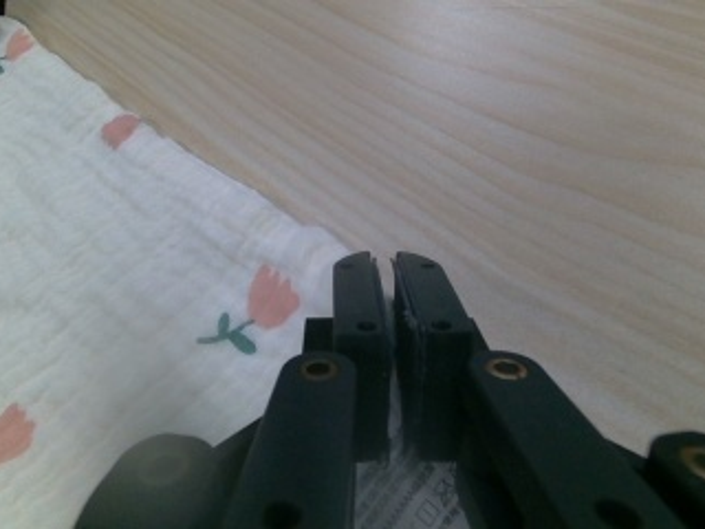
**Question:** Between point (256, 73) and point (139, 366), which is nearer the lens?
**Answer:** point (139, 366)

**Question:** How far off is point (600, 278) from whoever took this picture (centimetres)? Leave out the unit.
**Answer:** 11.9

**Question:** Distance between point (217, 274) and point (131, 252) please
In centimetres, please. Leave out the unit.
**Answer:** 3.1

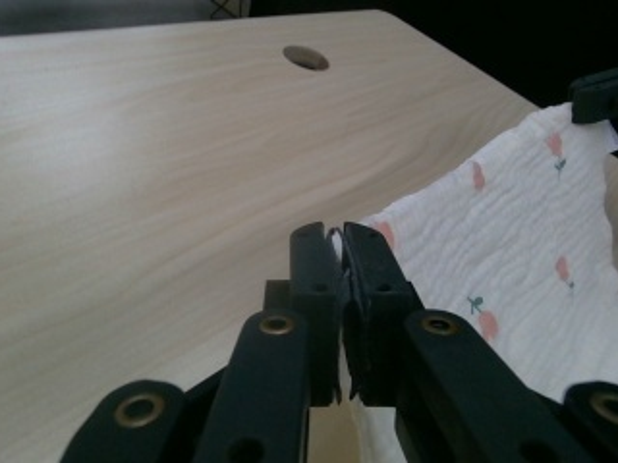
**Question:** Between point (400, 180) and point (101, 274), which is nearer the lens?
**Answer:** point (101, 274)

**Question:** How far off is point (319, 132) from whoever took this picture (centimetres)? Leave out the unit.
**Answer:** 33.4

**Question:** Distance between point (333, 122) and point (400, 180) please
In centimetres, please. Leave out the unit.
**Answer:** 7.7

